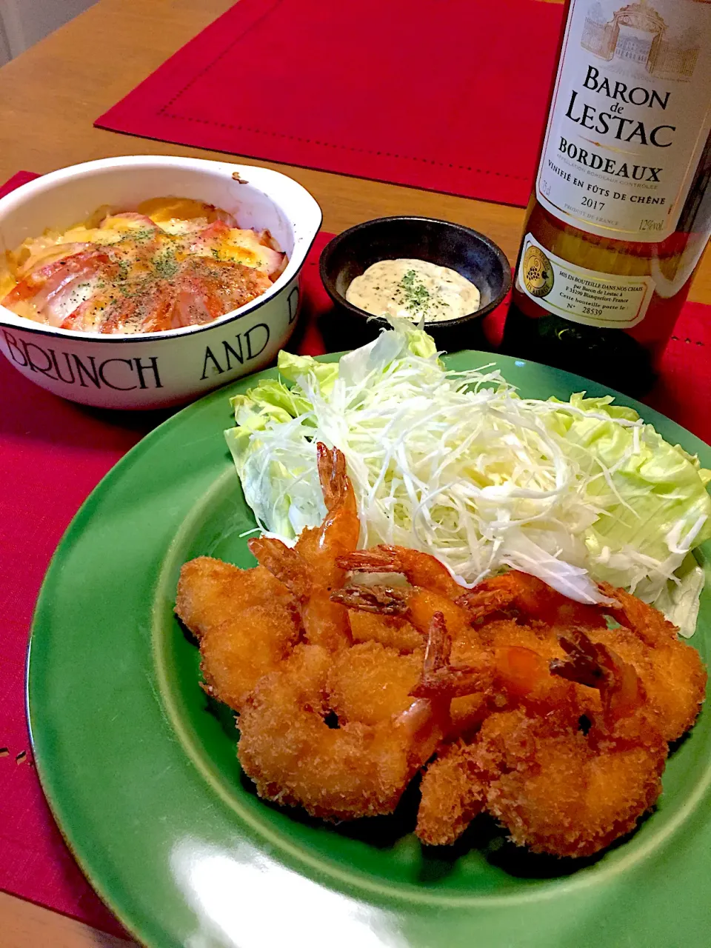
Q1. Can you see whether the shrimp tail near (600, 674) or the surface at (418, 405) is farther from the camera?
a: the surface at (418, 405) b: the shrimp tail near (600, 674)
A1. a

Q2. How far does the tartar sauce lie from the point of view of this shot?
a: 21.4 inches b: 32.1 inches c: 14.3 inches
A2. a

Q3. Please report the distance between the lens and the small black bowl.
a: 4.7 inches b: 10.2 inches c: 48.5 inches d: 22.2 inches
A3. d

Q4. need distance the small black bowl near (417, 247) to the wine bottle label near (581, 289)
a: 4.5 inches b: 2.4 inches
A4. a

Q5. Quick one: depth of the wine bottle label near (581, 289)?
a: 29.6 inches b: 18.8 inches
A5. b

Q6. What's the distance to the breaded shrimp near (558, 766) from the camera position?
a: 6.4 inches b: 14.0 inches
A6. b

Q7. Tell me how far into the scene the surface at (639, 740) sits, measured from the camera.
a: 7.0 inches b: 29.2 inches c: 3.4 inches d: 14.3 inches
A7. d

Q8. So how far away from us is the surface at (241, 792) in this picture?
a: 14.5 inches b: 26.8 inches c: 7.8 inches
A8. a

